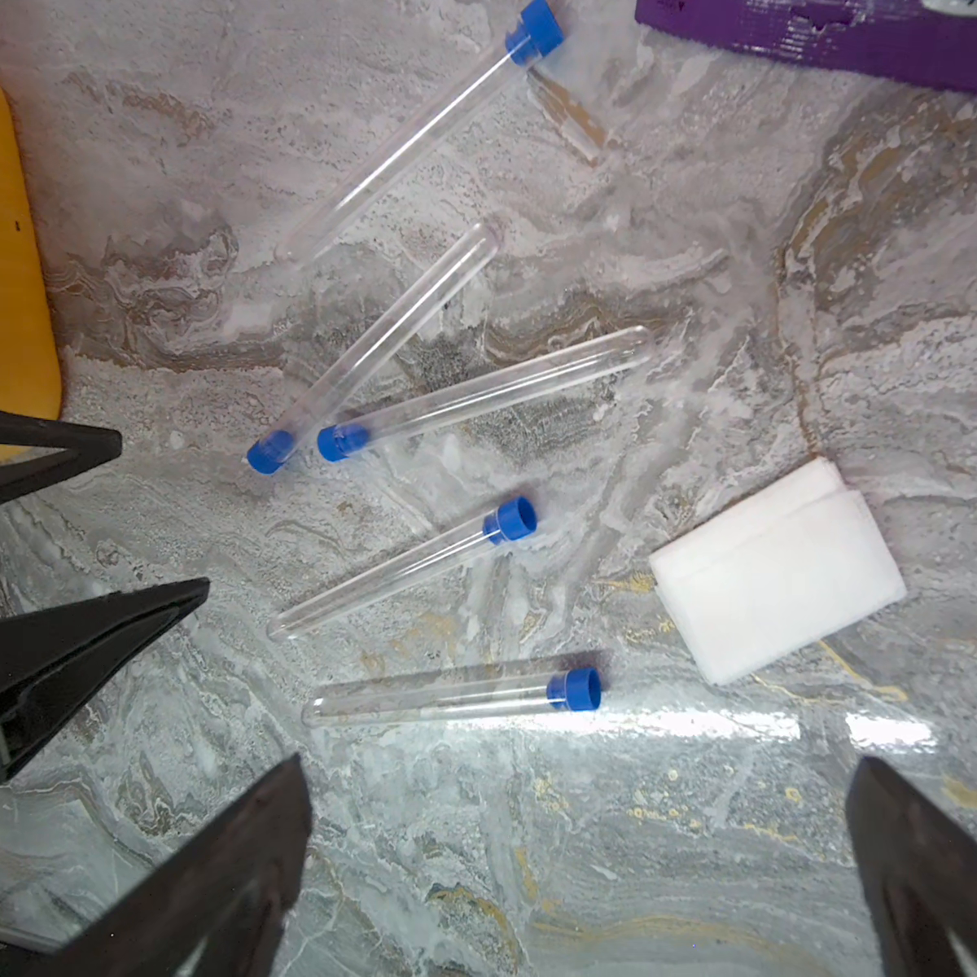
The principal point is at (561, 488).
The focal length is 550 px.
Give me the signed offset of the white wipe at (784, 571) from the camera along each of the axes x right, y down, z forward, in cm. (7.7, 3.1, 19.7)
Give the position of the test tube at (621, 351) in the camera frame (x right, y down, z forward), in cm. (2.0, -4.6, 21.2)
